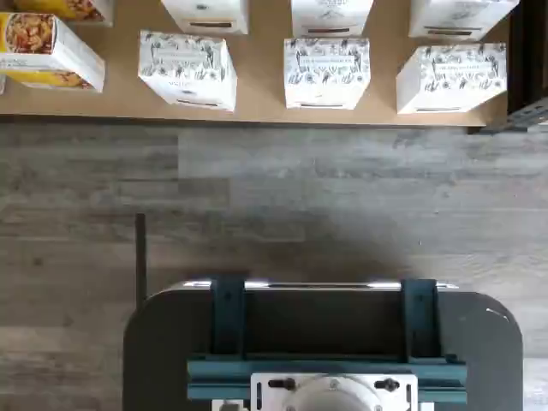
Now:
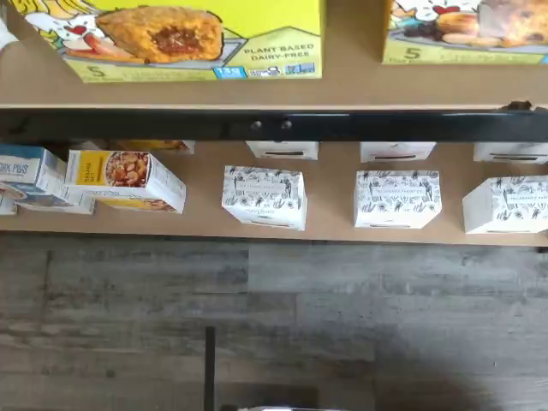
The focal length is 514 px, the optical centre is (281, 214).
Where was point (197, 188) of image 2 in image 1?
[117, 65]
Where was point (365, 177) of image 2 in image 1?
[292, 45]
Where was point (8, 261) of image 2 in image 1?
out of view
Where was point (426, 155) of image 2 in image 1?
[361, 29]
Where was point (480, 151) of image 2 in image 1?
[415, 23]
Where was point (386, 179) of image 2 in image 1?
[314, 47]
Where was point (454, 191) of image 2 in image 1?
[386, 69]
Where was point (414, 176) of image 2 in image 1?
[343, 45]
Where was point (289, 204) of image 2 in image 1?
[212, 74]
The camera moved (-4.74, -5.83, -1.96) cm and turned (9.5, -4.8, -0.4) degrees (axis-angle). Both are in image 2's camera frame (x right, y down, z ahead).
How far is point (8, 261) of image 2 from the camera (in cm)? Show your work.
In image 1: out of view, so can't triangulate
Depth by eye ≈ 108.9 cm
